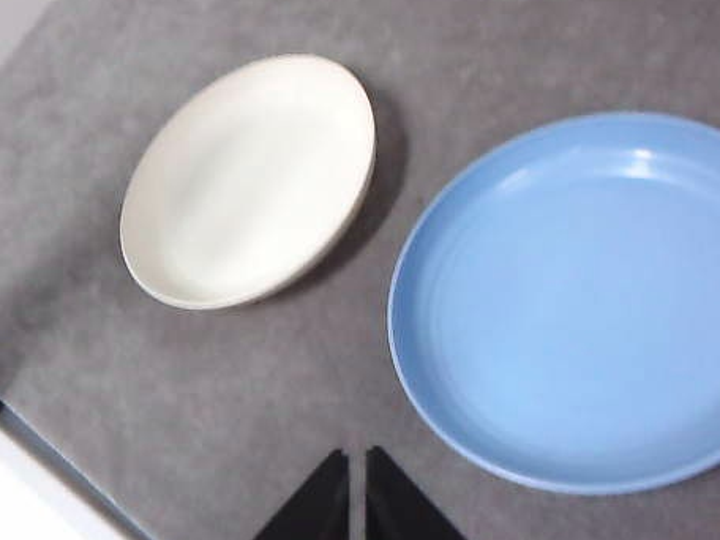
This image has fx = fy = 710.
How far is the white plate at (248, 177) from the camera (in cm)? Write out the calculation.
Physical size ≈ 19.7 cm
Edges: (145, 289), (356, 78)
Apparent size = √((356 - 145)² + (289 - 78)²) = 298 px
Depth = focal length × physical size / apparent size = 710 × 19.7 / 298 = 46.9 cm
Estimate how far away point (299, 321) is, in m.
0.435
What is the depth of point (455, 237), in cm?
39.7
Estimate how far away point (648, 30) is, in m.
0.417
